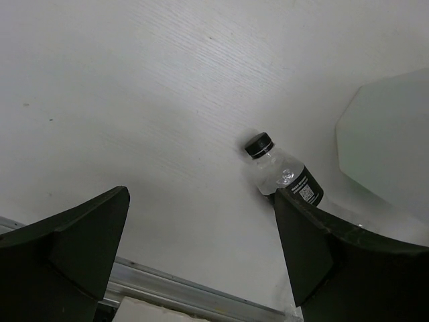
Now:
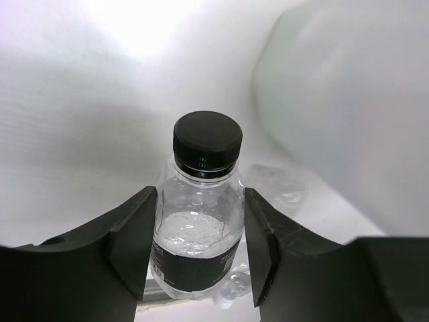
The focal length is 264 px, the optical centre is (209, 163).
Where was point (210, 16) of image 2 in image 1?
[309, 80]
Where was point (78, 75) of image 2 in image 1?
[221, 104]
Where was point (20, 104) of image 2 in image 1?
[184, 116]
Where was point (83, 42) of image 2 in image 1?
[230, 85]
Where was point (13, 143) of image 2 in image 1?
[171, 140]
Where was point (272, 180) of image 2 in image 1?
hidden
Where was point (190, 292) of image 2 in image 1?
hidden
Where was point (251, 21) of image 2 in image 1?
[338, 86]
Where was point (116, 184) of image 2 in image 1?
[222, 189]
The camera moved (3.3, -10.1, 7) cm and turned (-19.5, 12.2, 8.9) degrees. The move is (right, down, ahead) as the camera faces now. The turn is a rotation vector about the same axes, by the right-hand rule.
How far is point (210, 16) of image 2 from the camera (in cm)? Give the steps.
Same point in image 1: (309, 80)
Lens distortion: small
Without the rotation = (309, 80) rotated by (19.5, -12.2, -8.9) degrees = (238, -40)
Shift in y = -40 − 16 = -56 px
Pixels from centre = -40 − 163 = -203 px
Depth = (focal length × move down − pixels from centre × move ahead) / shift = (264 × (-10.1) − (-203) × 7) / (-56) = (-2666.4 − (-1421)) / (-56) = -1245.4 / (-56) = 22.2 cm
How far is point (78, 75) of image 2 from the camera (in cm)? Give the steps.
Same point in image 1: (221, 104)
Lens distortion: small
Without the rotation = (221, 104) rotated by (19.5, -12.2, -8.9) degrees = (143, -1)
Shift in y = -1 − 75 = -76 px
Pixels from centre = -1 − 163 = -164 px
Depth = (focal length × move down − pixels from centre × move ahead) / shift = (264 × (-10.1) − (-164) × 7) / (-76) = (-2666.4 − (-1148)) / (-76) = -1518.4 / (-76) = 20.0 cm
